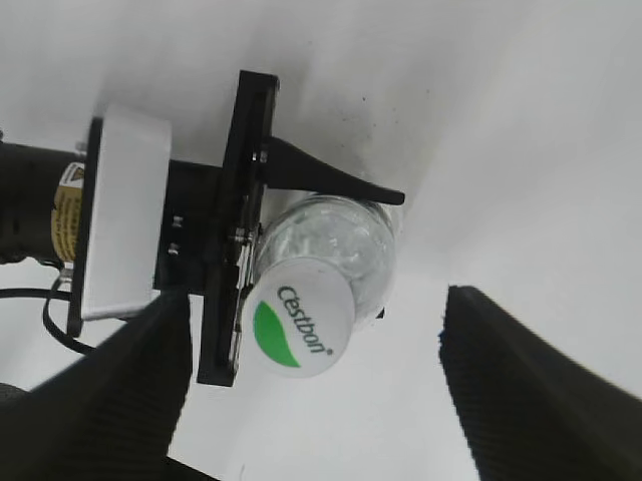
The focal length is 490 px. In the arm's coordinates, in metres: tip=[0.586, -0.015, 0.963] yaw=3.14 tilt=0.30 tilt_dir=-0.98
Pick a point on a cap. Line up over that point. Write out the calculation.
Cap: pixel (297, 317)
Where the gripper would land: (326, 305)
Error right in the picture ≈ -0.008 m
Error up in the picture ≈ -0.004 m
Picture right, in the arm's axes = (cos(yaw), sin(yaw)) = (cos(3.14), sin(3.14)) = (-1.000, 0.002)
Picture up, in the arm's axes = (-sin(yaw), cos(yaw)) = (-0.002, -1.000)
Move = error right × picture right + error up × picture up = -0.008 × (-1.000, 0.002) + (-0.004) × (-0.002, -1.000) = (0.008, 0.004) m
Target = tip + move = (0.586, -0.015) + (0.008, 0.004) = (0.594, -0.011) m
Distance to move = √(0.008² + 0.004²) = 0.009 m
Lined up already (within 0.02 m)? 0.009 < 0.02, so yes
